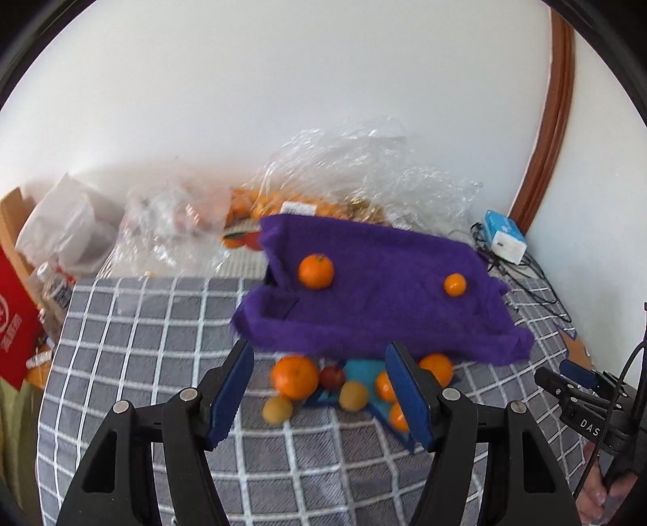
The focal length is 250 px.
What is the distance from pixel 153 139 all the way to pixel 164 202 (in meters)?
0.192

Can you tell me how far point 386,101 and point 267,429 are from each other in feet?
1.713

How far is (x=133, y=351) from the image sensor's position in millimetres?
202

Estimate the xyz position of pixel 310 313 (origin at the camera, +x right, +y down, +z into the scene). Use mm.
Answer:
(-10, 36, 271)

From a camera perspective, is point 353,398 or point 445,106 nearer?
point 353,398

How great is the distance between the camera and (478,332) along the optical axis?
278 mm

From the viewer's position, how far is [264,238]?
303mm

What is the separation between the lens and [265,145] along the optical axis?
1.312 ft

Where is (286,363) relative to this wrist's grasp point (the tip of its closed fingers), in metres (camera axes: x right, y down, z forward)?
(-0.028, 0.035, 0.071)

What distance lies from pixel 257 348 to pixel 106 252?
0.417 meters

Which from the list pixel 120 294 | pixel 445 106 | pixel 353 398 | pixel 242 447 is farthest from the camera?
pixel 445 106

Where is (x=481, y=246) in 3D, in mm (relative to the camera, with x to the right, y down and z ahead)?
(355, -76, 459)

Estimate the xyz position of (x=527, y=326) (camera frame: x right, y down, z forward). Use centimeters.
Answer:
(33.2, 7.2, 28.9)

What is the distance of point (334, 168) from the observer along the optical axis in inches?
15.97

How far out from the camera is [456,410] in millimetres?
62

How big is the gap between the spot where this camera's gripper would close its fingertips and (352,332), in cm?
10.0

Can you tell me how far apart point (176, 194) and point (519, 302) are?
1.939ft

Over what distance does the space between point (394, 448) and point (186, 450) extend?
0.635 feet

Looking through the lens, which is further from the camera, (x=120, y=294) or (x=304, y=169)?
(x=304, y=169)

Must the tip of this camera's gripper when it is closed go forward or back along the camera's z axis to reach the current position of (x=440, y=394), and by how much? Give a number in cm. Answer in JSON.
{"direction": "back", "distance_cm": 6.0}

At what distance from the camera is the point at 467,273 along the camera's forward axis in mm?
364

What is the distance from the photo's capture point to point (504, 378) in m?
0.234

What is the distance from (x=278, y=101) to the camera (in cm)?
34.9

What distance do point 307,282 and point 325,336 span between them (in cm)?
8.3

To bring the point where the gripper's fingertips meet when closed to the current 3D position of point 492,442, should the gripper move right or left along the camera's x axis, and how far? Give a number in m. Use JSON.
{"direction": "right", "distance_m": 0.058}

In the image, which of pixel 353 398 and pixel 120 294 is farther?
pixel 120 294

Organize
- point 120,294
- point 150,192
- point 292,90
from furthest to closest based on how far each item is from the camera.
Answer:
point 292,90, point 150,192, point 120,294
